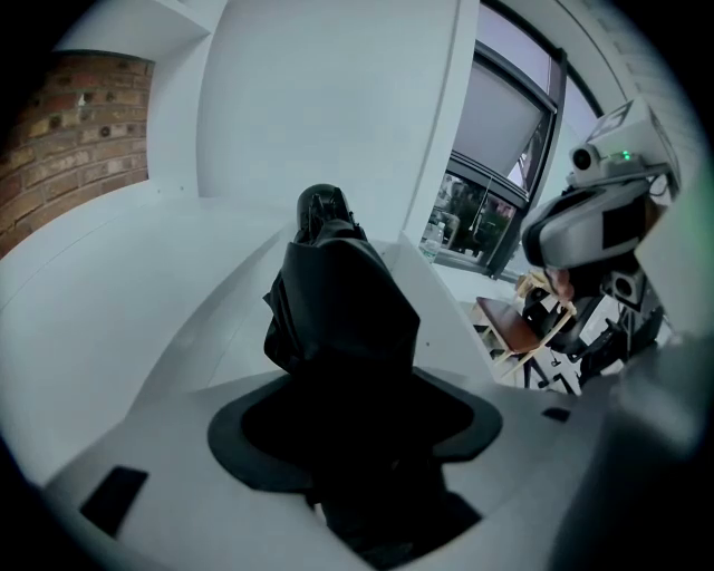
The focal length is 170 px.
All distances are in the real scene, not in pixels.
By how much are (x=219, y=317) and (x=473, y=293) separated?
1314 mm

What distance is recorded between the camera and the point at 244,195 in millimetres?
632

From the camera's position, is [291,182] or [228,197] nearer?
[228,197]

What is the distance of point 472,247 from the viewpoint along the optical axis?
145.9 cm

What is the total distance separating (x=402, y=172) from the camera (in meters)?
0.621

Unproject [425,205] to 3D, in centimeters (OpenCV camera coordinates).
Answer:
(31.7, -36.6, 69.6)

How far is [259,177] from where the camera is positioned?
0.596m

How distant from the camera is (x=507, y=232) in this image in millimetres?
1095

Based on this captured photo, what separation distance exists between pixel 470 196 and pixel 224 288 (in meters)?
1.597

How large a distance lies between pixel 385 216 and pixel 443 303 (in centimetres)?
62.7

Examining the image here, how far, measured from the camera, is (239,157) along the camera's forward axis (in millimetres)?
530

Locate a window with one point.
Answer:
(503, 122)

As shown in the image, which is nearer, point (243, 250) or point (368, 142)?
point (243, 250)

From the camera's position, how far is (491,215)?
1162mm

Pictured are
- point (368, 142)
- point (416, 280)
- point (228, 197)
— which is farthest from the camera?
point (368, 142)

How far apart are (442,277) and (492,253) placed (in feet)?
2.095

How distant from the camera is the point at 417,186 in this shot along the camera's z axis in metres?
0.650

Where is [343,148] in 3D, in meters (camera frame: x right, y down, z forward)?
(-0.053, -0.545, 0.559)
